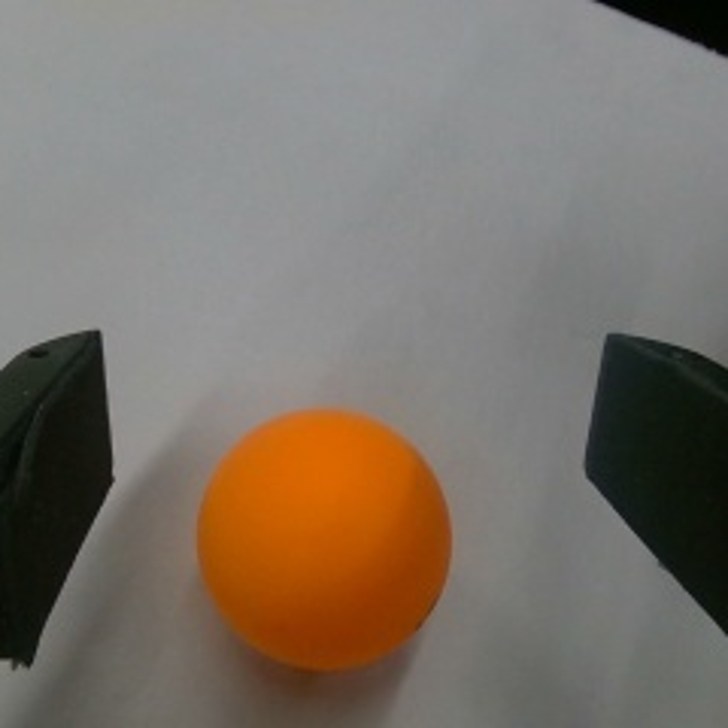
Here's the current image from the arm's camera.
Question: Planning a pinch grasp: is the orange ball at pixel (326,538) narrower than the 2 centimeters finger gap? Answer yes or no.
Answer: no

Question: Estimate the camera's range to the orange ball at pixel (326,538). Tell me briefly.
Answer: Maybe 9.1 centimeters.

